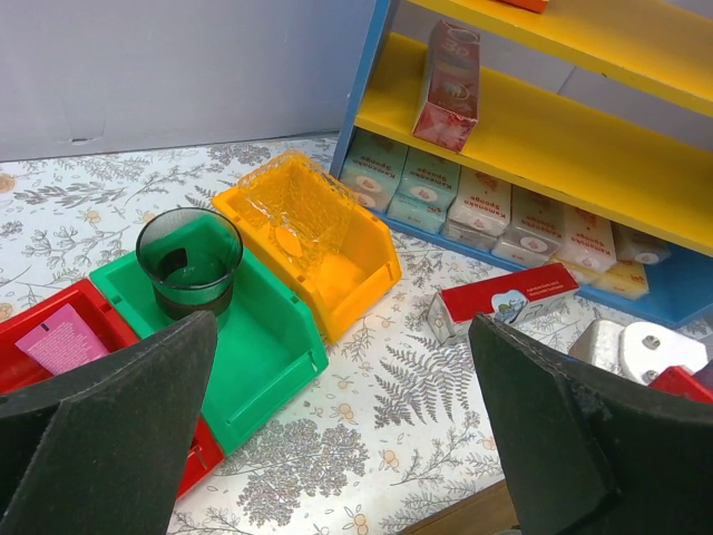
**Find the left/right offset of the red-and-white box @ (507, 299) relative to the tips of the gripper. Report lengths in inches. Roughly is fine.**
7 inches right.

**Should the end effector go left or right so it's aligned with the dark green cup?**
Left.

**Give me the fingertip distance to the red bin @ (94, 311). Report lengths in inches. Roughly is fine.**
11 inches.

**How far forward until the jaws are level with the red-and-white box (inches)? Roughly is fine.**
8 inches.

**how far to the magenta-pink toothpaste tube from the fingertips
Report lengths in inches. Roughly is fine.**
11 inches.

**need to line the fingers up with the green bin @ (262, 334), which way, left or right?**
Left.

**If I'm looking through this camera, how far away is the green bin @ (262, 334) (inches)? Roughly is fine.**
17 inches.

